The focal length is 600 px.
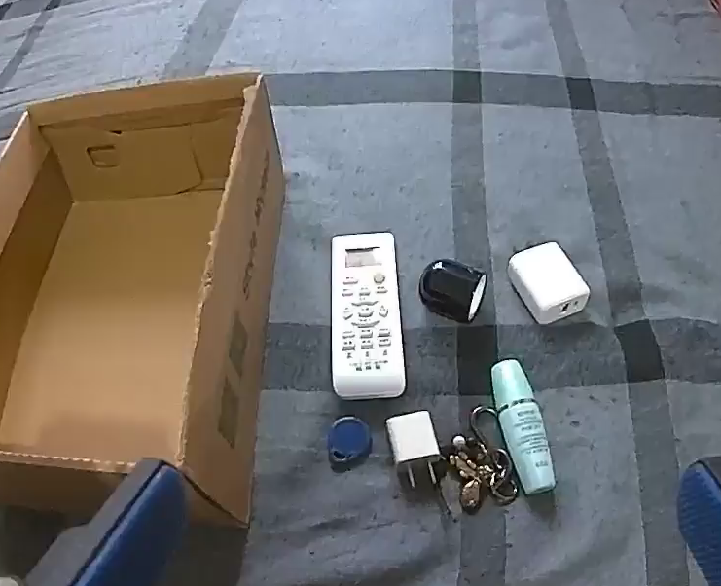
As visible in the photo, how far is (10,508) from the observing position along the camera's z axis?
0.356 m

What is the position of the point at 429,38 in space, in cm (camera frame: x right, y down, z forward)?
(7.1, -28.3, 62.2)

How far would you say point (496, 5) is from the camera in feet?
2.148

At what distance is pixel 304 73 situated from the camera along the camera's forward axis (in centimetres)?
59.9

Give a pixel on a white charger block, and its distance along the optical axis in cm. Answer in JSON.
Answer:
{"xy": [547, 281], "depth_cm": 40.9}

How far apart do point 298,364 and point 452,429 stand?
0.115 metres

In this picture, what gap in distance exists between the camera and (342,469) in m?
0.367

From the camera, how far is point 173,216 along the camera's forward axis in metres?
0.499

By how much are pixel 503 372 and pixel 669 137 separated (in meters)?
0.316

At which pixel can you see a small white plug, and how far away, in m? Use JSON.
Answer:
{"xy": [414, 444], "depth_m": 0.354}

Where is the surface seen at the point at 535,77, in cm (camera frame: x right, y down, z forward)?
(17.7, -22.4, 57.4)

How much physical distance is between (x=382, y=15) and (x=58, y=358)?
1.671 ft

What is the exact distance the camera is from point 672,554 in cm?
30.6

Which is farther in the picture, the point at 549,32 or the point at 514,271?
the point at 549,32

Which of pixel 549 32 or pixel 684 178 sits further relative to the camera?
pixel 549 32

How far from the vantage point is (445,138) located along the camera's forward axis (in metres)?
0.527

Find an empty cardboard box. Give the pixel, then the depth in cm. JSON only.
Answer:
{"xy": [96, 297], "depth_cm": 46.2}

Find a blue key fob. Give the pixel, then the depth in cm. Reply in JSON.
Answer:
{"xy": [341, 442], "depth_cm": 37.4}

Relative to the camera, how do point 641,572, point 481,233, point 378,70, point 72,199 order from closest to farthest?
point 641,572 < point 481,233 < point 72,199 < point 378,70

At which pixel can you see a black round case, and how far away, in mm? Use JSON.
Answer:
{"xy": [450, 289], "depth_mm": 404}

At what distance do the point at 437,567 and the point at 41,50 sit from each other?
79.2 cm

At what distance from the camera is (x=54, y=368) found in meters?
0.428

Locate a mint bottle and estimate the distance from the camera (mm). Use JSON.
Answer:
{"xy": [523, 439], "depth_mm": 349}
